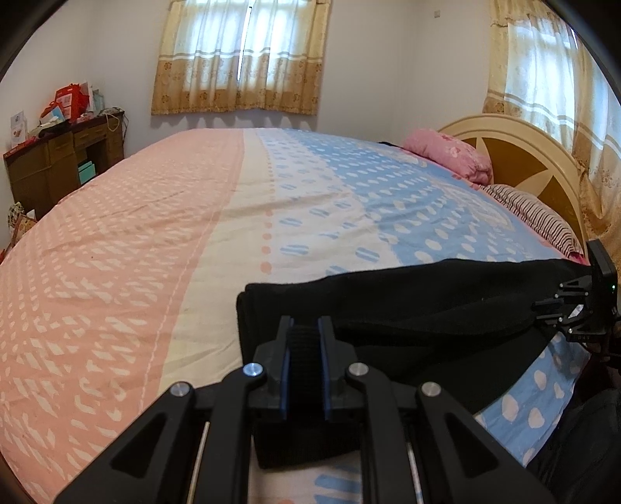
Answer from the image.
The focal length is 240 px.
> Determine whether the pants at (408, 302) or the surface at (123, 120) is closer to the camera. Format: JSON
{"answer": "pants at (408, 302)"}
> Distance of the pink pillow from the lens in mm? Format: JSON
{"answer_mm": 1057}
